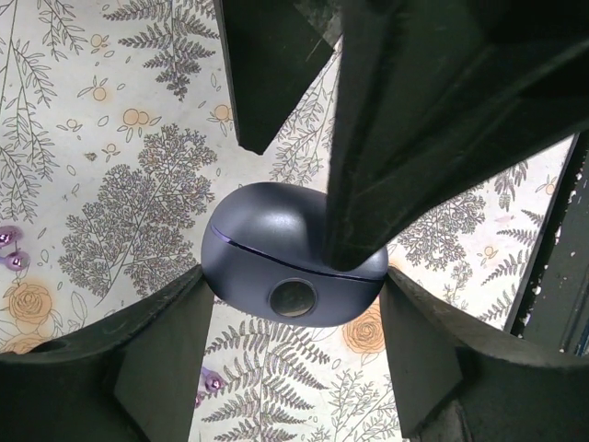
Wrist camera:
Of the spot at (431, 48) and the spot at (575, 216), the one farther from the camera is the spot at (575, 216).
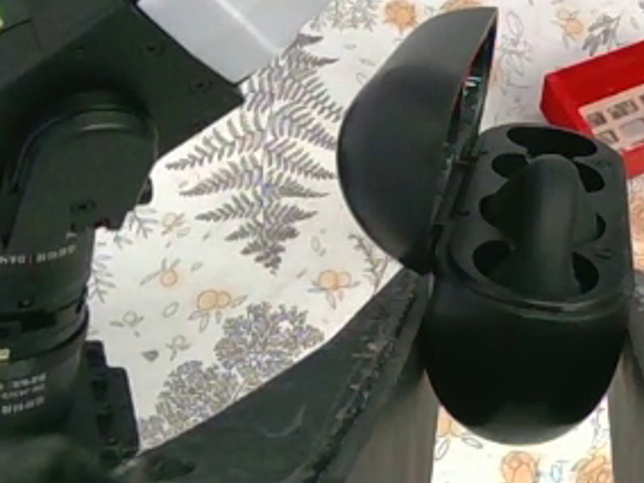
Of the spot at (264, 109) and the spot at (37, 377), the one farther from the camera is the spot at (264, 109).
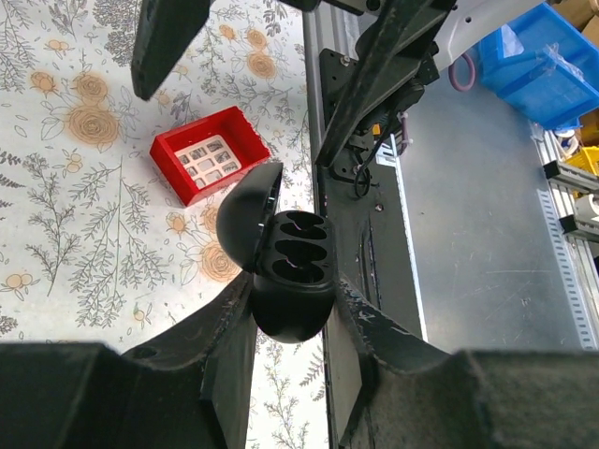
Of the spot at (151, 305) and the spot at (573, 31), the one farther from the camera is the spot at (573, 31).
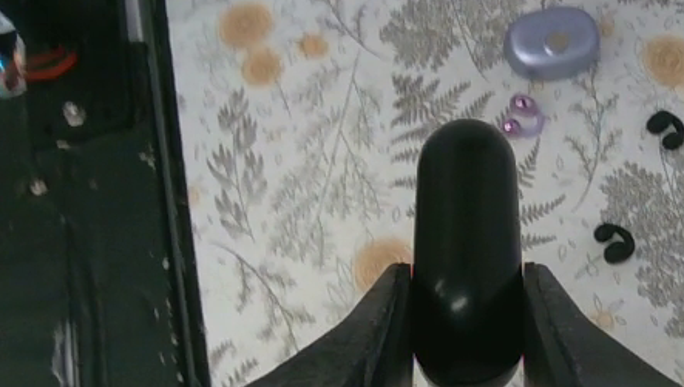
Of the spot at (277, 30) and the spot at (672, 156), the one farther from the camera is the spot at (277, 30).
